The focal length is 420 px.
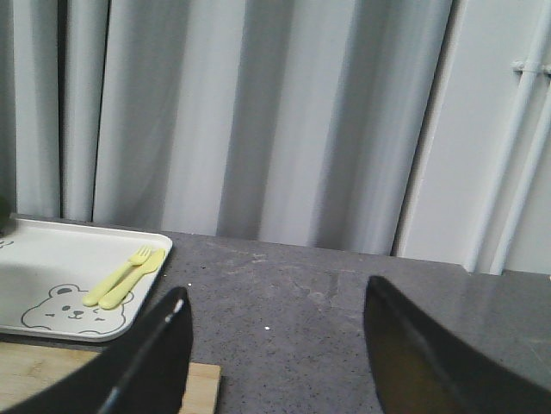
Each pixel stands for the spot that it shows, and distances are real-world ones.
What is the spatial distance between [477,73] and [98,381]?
72.5 centimetres

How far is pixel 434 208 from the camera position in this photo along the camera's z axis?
736 millimetres

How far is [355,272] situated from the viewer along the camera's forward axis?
69.9 centimetres

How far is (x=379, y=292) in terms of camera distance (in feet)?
0.336

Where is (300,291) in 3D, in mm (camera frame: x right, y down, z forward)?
(40, 137, 620)

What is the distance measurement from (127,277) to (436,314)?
0.436 metres

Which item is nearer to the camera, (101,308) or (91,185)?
(101,308)

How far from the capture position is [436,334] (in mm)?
83

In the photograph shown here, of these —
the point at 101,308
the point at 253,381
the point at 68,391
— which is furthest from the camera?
the point at 101,308

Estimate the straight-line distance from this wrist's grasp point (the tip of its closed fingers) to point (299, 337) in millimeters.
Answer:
427

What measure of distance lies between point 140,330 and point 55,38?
2.334ft

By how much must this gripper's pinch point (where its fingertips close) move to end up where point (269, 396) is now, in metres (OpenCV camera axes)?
(-0.006, 0.167, 0.310)

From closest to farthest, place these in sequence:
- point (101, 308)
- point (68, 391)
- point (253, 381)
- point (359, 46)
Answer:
point (68, 391) < point (253, 381) < point (101, 308) < point (359, 46)

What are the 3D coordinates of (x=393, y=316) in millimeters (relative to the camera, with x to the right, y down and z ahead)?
(26, 25, 90)

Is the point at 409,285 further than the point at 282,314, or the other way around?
the point at 409,285

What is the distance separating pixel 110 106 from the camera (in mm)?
689

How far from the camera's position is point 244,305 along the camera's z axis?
0.567 meters

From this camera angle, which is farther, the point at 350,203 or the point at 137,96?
the point at 350,203

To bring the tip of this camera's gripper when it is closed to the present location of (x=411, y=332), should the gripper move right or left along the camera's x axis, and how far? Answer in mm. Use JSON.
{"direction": "right", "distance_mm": 24}

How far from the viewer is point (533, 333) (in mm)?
592

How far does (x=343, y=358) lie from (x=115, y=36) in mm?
564

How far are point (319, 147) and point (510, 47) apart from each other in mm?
324

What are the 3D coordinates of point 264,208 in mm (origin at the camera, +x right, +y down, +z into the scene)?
(-15, 21, 805)

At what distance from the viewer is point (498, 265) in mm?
746

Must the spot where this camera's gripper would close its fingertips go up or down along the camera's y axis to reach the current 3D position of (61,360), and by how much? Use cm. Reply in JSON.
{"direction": "down", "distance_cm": 12.6}

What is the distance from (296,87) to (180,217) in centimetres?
32.2

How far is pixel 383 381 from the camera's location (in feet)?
0.326
